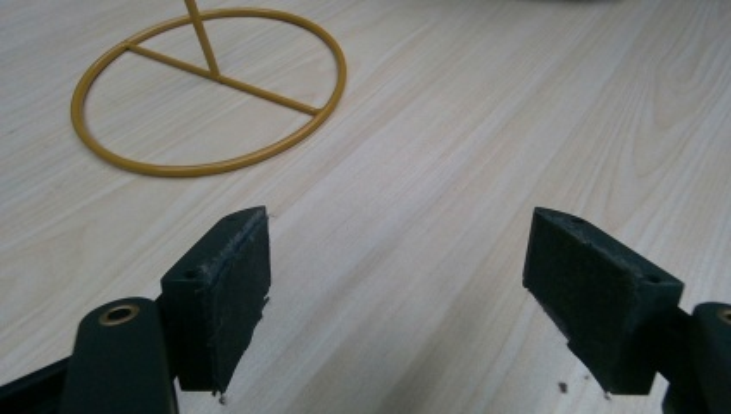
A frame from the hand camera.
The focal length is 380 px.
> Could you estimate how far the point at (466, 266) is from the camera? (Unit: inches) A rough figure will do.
~6 in
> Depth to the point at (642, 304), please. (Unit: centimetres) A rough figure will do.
~7 cm
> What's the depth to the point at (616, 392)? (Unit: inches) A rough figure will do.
~3 in
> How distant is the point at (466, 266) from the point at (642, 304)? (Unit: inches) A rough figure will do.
~4 in
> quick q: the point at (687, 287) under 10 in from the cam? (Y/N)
Y
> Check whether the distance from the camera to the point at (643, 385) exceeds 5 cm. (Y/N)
Y
